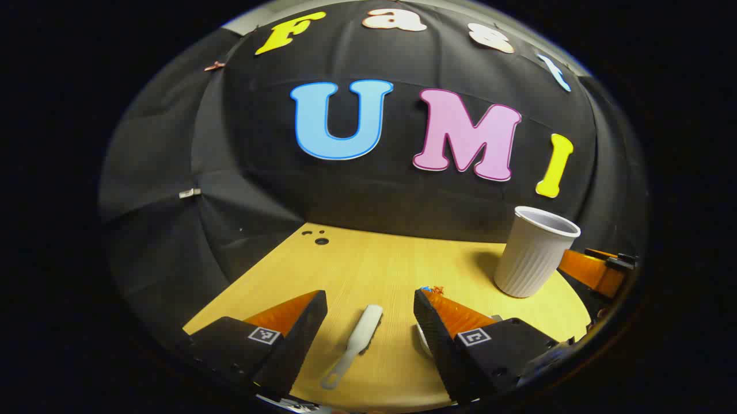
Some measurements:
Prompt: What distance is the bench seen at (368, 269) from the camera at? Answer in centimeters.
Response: 51.7cm.

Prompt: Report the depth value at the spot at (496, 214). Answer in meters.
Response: 0.574m.

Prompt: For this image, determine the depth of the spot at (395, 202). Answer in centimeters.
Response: 64.8cm.

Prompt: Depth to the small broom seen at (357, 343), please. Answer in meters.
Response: 0.244m.

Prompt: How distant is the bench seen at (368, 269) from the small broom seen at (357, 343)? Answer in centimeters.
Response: 28.3cm.

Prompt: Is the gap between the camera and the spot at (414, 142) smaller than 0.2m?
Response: No.

